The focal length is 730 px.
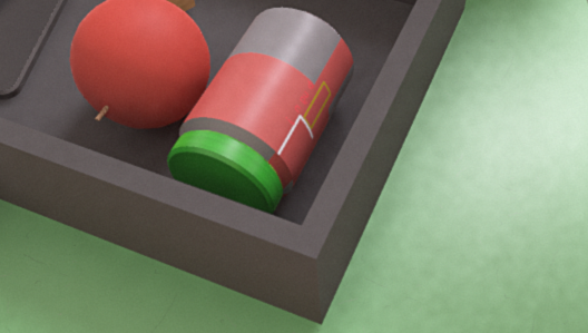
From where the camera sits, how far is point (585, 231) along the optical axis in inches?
16.09

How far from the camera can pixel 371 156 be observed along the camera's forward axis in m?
0.37

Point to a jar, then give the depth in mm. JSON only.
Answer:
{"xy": [264, 110], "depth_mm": 384}

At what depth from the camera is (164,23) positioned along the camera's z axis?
414mm

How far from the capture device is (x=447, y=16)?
454 millimetres

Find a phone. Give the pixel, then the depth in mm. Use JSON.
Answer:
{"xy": [3, 23], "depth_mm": 519}

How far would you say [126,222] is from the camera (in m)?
0.39

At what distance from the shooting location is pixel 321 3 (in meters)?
0.53

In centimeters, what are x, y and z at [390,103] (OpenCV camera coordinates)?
(5.0, -3.3, 37.5)

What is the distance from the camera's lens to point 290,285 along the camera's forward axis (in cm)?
36.4

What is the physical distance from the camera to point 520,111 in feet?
1.51

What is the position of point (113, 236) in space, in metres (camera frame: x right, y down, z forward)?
(-0.101, 0.039, 0.416)
